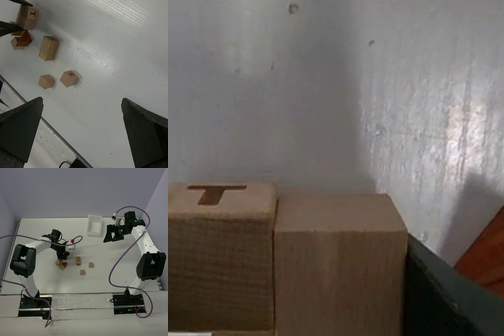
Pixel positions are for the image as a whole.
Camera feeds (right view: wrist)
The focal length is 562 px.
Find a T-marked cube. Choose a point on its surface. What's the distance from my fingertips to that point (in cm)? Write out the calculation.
Where the fingertips would meet: pixel (278, 243), depth: about 14.9 cm
T-marked cube: pixel (211, 258), depth: about 12.4 cm
Forward = object depth - fingertip depth = 12.4 - 14.9 = -2.5 cm
Right of the fingertips: about -1.4 cm
Down from the fingertips: about 0.0 cm
Distance = sqrt(forward^2 + right^2 + down^2) = sqrt((-2.5)^2 + (-1.4)^2 + 0.0^2) = 2.9 cm
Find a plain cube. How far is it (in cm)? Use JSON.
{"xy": [338, 266], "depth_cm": 12.5}
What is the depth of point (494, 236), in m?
0.15
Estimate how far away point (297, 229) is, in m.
0.12
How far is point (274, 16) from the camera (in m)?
0.15
